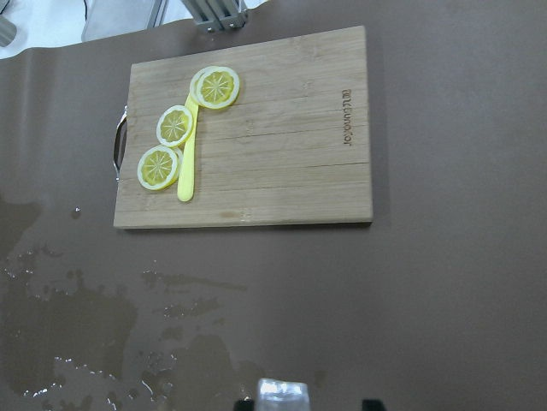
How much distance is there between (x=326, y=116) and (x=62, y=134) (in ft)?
1.34

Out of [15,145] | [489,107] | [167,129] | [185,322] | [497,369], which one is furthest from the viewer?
[15,145]

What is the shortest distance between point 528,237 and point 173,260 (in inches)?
15.53

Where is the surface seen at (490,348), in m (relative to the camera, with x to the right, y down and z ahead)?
(0.206, 0.138, 0.377)

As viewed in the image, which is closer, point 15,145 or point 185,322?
point 185,322

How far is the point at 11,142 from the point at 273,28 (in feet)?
1.48

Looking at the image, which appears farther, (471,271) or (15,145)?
(15,145)

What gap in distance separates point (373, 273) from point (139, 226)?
11.59 inches

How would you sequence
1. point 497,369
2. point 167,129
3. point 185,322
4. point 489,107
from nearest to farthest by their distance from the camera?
point 497,369
point 489,107
point 185,322
point 167,129

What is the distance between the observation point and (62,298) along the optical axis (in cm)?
53.4

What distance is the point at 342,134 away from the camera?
0.45 meters

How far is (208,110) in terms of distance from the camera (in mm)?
512

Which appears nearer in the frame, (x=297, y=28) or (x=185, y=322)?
(x=185, y=322)

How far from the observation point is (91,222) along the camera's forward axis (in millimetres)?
548

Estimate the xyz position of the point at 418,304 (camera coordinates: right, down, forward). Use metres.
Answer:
(0.147, 0.102, 0.405)

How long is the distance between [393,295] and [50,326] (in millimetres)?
445

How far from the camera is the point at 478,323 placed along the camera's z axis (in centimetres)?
38.5

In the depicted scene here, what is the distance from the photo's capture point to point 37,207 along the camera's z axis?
584 millimetres

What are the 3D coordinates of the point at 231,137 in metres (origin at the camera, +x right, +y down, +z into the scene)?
(-0.054, -0.084, 0.495)

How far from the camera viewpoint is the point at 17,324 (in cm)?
54.6

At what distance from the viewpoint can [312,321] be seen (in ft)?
1.42

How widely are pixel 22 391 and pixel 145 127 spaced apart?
15.20 inches

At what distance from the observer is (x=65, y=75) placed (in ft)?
2.06
